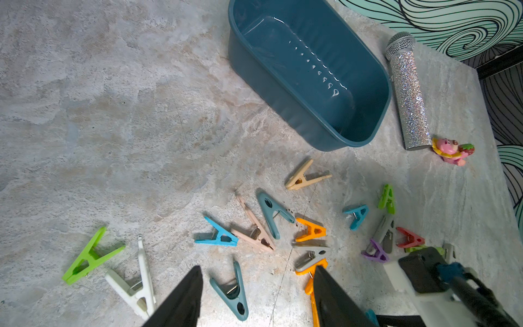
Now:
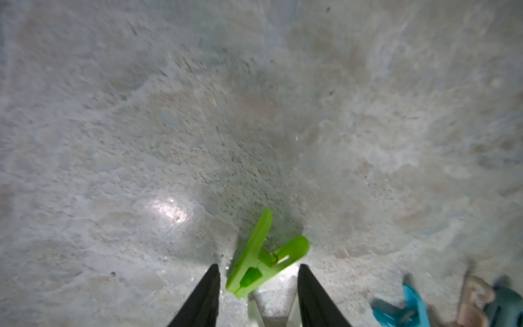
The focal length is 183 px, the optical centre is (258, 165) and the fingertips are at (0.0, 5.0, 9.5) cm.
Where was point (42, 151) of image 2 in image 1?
out of view
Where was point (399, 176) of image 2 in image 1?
[165, 170]
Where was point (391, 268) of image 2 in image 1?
[192, 212]
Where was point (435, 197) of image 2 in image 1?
[191, 170]
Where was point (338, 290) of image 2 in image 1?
[168, 240]
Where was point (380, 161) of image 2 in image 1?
[151, 168]
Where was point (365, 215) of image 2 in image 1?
[158, 193]
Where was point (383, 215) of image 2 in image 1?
[168, 189]
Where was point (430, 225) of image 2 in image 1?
[198, 183]
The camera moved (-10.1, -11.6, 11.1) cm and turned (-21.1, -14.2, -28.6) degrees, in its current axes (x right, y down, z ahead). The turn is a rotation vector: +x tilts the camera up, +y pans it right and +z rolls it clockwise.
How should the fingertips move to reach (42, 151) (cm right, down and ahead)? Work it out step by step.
In image 1: out of view, so can't triangulate
Estimated depth ≈ 8.0 cm
Right of the camera = (x − centre x) × depth / focal length = (42 − 258) × 8.0 / 183 = -9.4 cm
Down from the camera = (y − centre y) × depth / focal length = (151 − 165) × 8.0 / 183 = -0.6 cm
From the fingertips = (right, down, depth) − fingertips = (-9.4, -0.6, 8.0) − (0.0, 5.0, 9.5) = (-9.4, -5.6, -1.5) cm
Would the fingertips close on that exact spot? no
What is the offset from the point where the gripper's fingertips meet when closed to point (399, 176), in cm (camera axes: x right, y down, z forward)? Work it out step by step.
In image 1: (165, 170)
Lens distortion: small
Without the rotation = (165, 170) rotated by (21.1, 14.2, 28.6) degrees = (235, 69)
Parallax in x = 235 − 399 = -164 px
Pixels from centre = 235 − 258 = -23 px
Depth = (focal length × move right − pixels from centre × move ahead) / parallax = (183 × (-10.1) − (-23) × 11.1) / (-164) = (-1848.3 − (-255.3)) / (-164) = -1593 / (-164) = 9.7 cm
Right of the camera = (x − centre x) × depth / focal length = (399 − 258) × 9.7 / 183 = 7.5 cm
Down from the camera = (y − centre y) × depth / focal length = (176 − 165) × 9.7 / 183 = 0.6 cm
From the fingertips = (right, down, depth) − fingertips = (7.5, 0.6, 9.7) − (0.0, 5.0, 9.5) = (7.5, -4.4, 0.2) cm
Would the fingertips close on that exact spot? no
